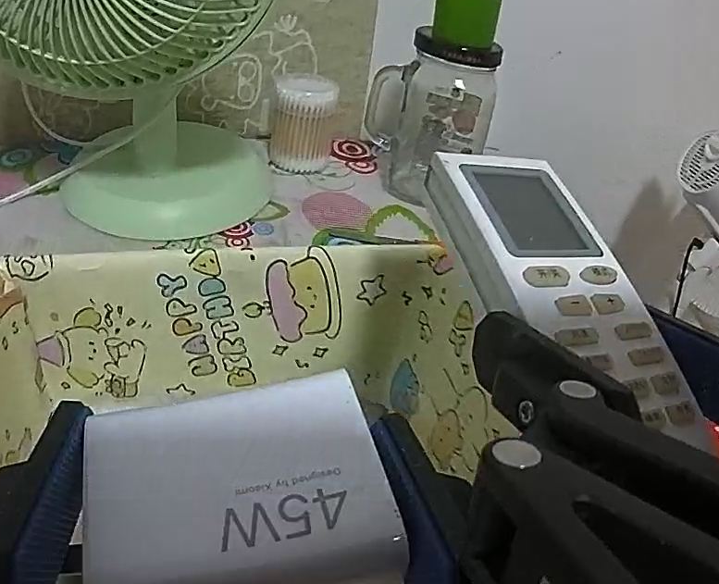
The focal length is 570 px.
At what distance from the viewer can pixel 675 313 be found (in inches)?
27.10

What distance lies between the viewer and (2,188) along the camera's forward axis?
40.3 cm

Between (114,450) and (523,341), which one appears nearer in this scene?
(114,450)

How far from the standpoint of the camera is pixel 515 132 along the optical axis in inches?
25.13

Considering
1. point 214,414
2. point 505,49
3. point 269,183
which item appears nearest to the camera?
point 214,414

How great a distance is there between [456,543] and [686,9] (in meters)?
0.780

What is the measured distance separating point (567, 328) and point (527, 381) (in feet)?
0.093

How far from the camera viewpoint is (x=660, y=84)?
65.7 centimetres

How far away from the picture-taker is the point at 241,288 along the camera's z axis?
0.757 ft

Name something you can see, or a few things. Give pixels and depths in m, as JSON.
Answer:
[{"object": "white charger", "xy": [231, 512], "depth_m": 0.092}]

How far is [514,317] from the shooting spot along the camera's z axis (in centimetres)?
13.2

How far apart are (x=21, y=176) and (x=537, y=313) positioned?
1.480 feet

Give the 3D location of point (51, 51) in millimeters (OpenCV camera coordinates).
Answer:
(-167, -136, 264)

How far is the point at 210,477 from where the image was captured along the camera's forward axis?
3.80 inches

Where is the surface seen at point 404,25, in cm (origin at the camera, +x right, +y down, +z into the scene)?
(5.5, -25.9, 52.0)

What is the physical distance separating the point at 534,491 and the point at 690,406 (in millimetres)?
81

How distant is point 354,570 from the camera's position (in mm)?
89

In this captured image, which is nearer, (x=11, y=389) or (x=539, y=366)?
(x=539, y=366)
